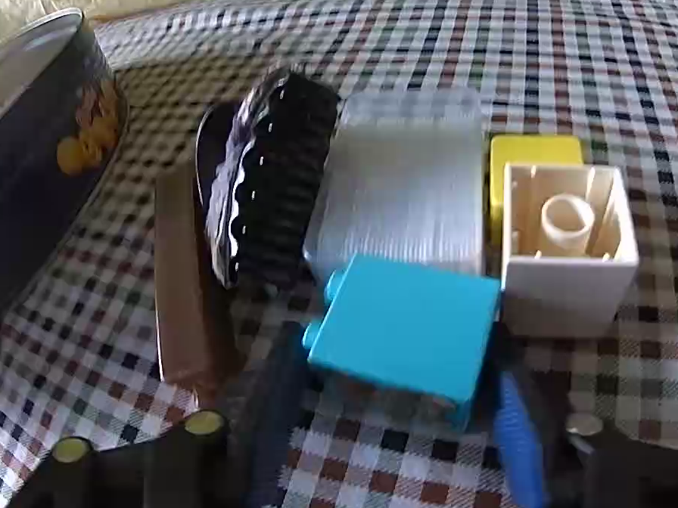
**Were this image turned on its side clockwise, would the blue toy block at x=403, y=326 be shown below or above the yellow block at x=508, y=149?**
above

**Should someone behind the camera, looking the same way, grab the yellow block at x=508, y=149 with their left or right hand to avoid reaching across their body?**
right

